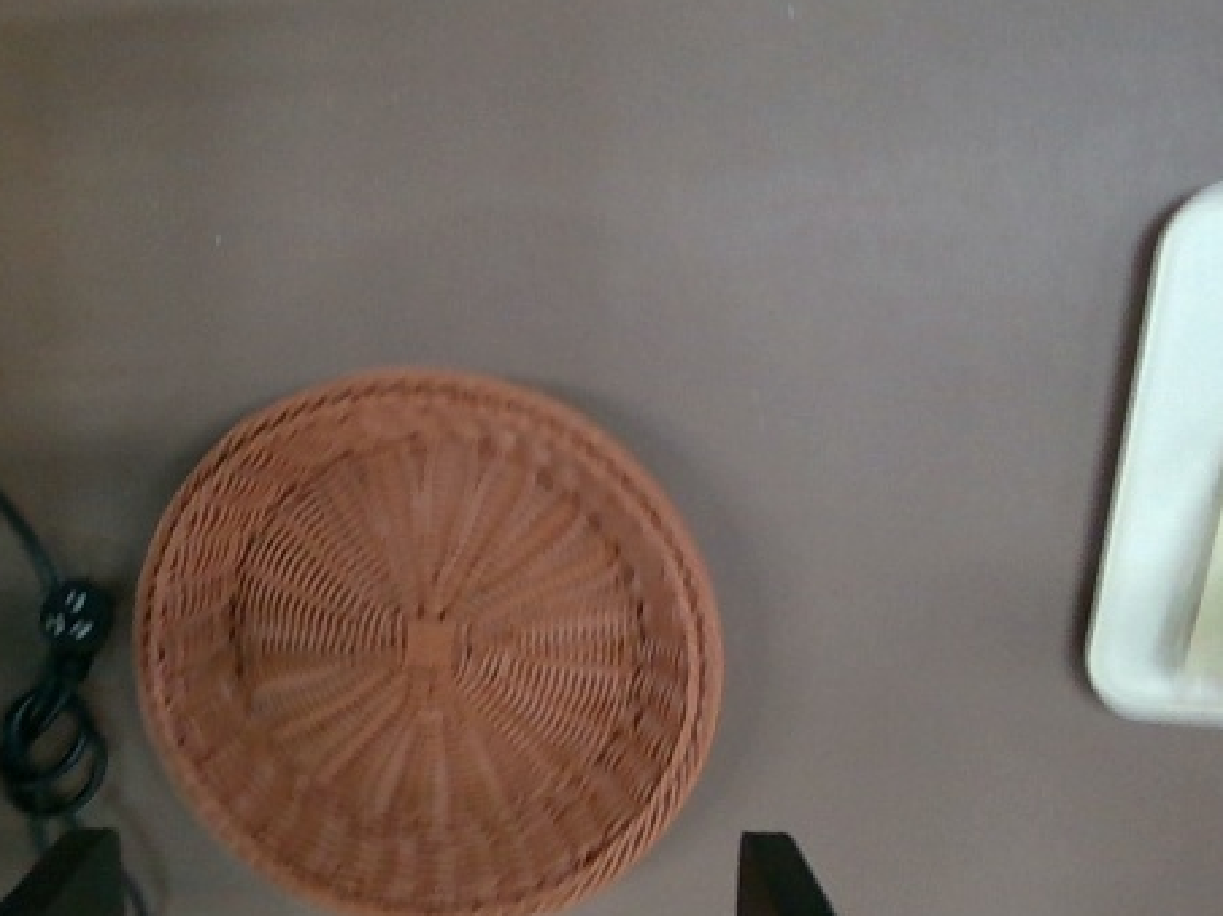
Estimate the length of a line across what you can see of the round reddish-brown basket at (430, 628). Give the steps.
Real size ≈ 28.8 cm
Edges: (139, 651), (719, 651)
Size in pixels = 719 - 139 = 580 px
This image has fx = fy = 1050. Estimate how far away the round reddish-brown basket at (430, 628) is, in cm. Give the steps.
Distance from the camera = focal length * real size / size in pixels = 1050 * 28.8 / 580 = 52.1 cm
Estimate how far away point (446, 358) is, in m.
0.540
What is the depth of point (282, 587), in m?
0.559
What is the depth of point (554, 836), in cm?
55.8
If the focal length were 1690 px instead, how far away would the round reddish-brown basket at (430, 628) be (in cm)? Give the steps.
Distance from the camera = focal length * real size / size in pixels = 1690 * 28.8 / 580 = 83.9 cm
